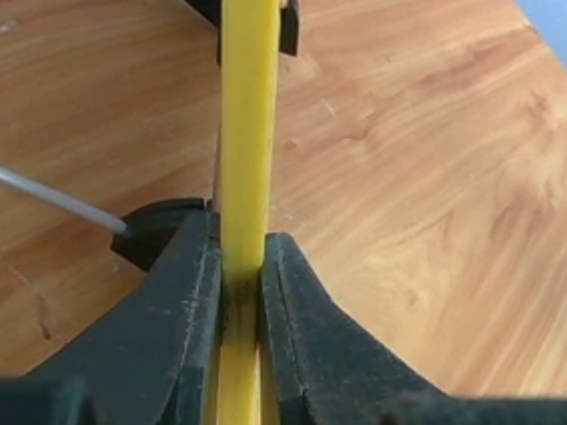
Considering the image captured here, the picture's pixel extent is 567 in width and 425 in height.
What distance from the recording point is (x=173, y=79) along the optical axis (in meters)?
0.37

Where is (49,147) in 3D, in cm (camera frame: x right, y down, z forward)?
(-8.4, -2.3, 30.4)

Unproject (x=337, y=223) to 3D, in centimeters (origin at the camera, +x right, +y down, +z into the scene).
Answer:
(2.4, 0.4, 39.8)

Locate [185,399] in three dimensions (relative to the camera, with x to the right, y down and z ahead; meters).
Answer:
(-0.009, 0.016, 0.078)

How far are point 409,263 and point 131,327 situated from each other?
1.095ft

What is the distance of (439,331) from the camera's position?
0.41 m

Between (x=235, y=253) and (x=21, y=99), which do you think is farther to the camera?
(x=21, y=99)

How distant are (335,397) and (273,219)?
0.29 meters

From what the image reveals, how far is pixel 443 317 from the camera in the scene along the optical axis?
0.42 metres

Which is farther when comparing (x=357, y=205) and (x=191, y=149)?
(x=357, y=205)

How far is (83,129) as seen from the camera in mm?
319

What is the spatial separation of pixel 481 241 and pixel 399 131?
0.07 meters

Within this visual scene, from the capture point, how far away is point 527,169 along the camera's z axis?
0.57m

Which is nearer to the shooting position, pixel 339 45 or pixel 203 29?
pixel 203 29

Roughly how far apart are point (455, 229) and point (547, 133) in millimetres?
198

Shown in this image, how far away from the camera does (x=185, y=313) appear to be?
100 mm

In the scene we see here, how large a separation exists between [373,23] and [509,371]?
223mm

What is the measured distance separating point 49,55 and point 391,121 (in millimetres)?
216

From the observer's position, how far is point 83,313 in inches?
10.98

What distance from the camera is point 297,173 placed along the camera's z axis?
39.7 centimetres

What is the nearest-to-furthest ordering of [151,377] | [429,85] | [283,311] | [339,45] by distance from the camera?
[151,377], [283,311], [339,45], [429,85]

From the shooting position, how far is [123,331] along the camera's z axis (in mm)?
94

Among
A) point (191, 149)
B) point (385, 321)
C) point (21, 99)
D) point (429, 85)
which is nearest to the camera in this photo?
point (21, 99)
